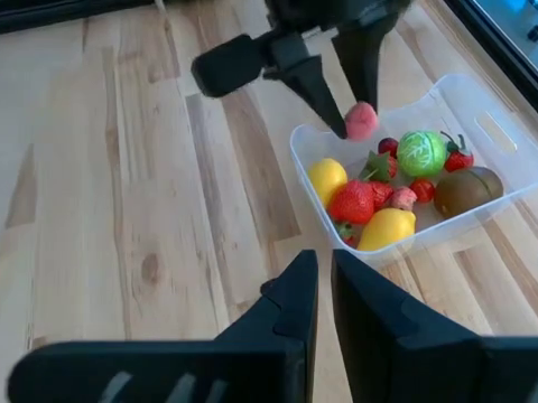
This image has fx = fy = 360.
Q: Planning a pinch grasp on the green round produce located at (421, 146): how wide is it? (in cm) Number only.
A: 4.9
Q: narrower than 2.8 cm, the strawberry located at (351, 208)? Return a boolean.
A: false
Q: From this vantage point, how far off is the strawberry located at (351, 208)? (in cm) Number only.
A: 35.0
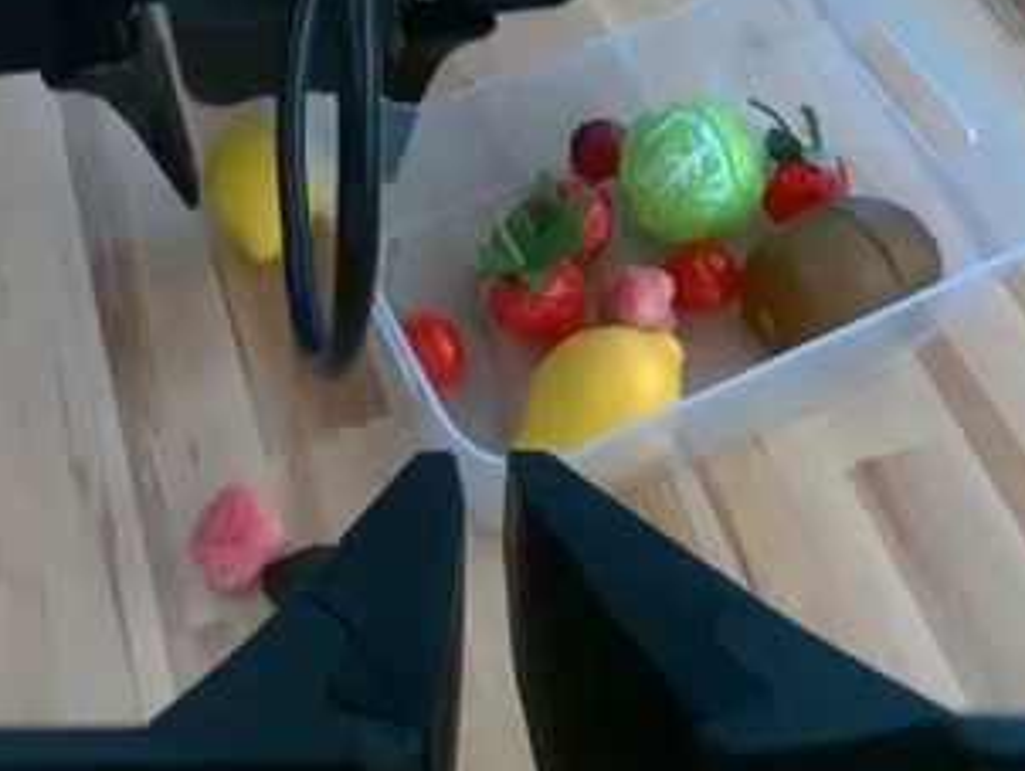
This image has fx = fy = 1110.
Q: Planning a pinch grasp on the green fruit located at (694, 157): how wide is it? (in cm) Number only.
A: 4.9
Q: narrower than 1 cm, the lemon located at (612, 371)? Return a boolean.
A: false
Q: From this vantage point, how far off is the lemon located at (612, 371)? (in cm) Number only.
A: 33.0
